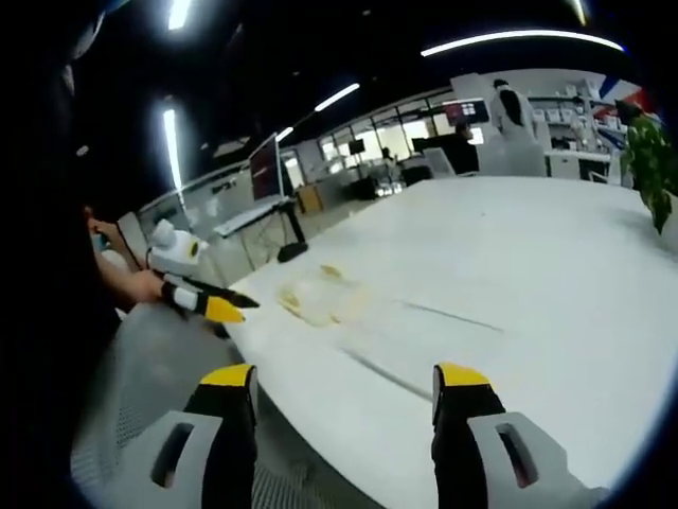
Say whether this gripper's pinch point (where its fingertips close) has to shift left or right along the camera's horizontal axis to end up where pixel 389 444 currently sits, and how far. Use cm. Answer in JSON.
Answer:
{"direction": "right", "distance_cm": 2.8}

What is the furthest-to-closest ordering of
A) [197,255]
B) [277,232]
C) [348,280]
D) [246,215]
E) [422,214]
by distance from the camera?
[277,232] → [246,215] → [422,214] → [348,280] → [197,255]

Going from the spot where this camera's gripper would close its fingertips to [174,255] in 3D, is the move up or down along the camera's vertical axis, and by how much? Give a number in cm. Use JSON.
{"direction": "up", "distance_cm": 6.5}

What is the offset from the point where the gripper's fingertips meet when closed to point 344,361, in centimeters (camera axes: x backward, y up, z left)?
(-11.8, -6.2, 0.9)

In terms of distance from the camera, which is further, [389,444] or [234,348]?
[234,348]

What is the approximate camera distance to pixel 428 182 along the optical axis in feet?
3.591

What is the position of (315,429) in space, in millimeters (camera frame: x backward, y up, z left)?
(-169, -161, 26)

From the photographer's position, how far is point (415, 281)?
0.347 m

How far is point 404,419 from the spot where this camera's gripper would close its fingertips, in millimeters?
99

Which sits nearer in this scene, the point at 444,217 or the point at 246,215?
the point at 444,217

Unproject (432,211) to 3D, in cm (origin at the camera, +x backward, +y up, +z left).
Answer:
(-64.0, 15.4, -27.7)

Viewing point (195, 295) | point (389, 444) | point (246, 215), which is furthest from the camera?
point (246, 215)

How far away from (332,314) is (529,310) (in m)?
0.281

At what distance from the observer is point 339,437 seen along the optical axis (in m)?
0.157

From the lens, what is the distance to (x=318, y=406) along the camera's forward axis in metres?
0.195

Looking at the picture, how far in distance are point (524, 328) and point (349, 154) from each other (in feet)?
17.926

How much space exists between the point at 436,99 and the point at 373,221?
5133 mm

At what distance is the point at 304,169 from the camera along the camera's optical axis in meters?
5.276

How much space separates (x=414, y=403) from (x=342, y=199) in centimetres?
527.7

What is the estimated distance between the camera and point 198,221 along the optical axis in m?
4.134

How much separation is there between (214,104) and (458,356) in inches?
163.02

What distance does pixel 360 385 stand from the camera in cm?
20.7

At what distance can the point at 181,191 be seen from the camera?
383.9 centimetres

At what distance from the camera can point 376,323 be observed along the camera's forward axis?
0.288m

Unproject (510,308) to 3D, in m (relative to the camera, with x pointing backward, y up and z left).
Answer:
(-0.219, -0.058, -0.209)

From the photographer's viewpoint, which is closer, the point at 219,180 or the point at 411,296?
the point at 411,296

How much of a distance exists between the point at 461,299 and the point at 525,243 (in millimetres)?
212
